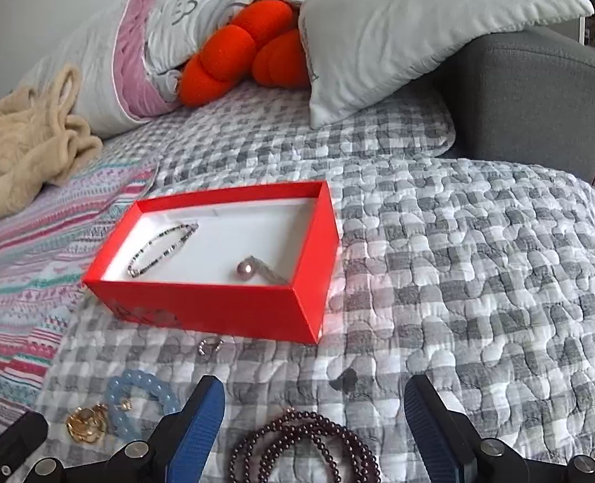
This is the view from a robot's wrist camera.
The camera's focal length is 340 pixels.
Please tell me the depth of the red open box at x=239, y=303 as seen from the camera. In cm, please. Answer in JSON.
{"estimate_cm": 18.7}
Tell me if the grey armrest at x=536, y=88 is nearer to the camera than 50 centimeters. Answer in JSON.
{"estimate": true}
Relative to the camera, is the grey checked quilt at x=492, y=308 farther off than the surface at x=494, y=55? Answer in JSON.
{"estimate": false}
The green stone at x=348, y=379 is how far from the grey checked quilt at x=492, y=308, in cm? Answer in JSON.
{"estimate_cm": 10.4}
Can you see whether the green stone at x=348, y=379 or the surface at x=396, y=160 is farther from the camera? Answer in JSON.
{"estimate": "surface at x=396, y=160"}
